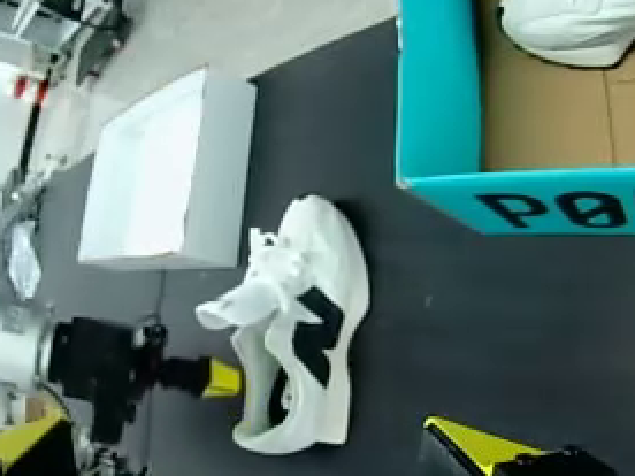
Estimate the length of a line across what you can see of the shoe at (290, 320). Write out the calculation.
Real size ≈ 25.2 cm
Opposite edges: (264, 230), (327, 444)
Size in the image = sqrt((327 - 264)^2 + (444 - 230)^2) = 223 px
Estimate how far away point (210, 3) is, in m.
2.52
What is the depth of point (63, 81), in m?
4.48
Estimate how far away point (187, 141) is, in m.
0.86
